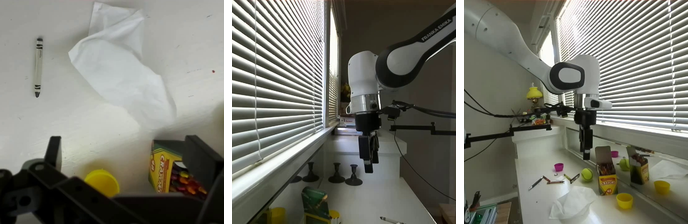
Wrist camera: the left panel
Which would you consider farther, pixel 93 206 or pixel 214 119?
pixel 214 119

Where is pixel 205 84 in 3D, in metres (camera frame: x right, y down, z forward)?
(0.146, -0.044, 0.388)

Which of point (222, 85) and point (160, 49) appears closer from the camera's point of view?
point (160, 49)

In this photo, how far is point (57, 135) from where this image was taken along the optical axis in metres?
0.369

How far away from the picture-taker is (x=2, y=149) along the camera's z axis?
36.1 cm

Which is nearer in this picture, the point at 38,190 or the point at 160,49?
the point at 38,190

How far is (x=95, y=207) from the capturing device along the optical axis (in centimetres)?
8.1

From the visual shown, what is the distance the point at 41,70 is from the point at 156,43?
0.597 feet

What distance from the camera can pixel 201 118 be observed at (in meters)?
0.399

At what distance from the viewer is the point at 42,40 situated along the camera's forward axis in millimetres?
336

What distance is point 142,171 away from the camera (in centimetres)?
40.4

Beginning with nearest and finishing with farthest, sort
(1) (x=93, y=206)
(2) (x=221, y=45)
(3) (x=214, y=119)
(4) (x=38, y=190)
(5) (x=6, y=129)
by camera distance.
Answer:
(1) (x=93, y=206)
(4) (x=38, y=190)
(5) (x=6, y=129)
(2) (x=221, y=45)
(3) (x=214, y=119)

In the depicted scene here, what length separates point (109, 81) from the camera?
0.331 meters

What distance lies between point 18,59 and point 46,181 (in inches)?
11.23

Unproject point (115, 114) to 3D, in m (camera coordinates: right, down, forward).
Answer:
(0.005, 0.005, 0.377)

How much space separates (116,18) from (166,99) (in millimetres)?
137

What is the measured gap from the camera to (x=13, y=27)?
1.074ft

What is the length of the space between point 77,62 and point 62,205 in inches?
10.38

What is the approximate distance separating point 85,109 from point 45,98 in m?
0.066

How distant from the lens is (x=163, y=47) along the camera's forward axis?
0.367 metres

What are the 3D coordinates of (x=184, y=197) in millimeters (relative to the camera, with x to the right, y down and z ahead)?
(30, 36, 100)

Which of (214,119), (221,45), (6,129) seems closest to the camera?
(6,129)

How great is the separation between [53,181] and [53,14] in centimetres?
29.9
